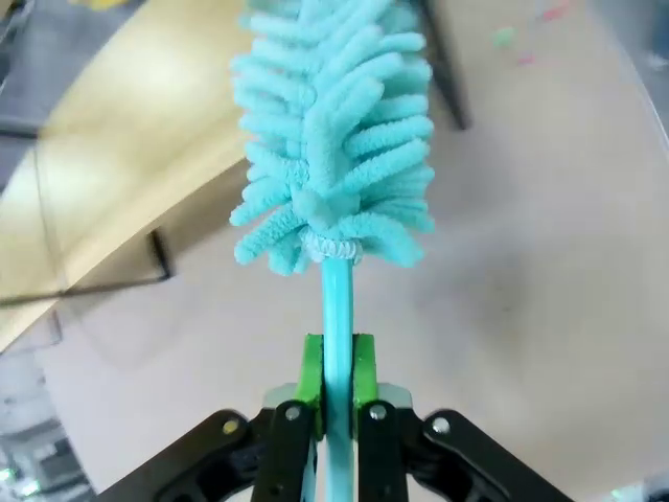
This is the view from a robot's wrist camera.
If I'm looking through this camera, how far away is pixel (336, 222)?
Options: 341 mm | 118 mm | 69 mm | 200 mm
118 mm
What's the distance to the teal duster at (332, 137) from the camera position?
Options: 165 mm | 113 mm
113 mm
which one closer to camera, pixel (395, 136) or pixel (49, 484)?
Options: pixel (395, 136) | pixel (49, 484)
pixel (395, 136)
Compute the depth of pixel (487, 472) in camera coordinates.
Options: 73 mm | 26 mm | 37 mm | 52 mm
73 mm
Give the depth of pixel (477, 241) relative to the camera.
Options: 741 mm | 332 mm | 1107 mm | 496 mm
332 mm
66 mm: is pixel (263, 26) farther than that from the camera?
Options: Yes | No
Yes
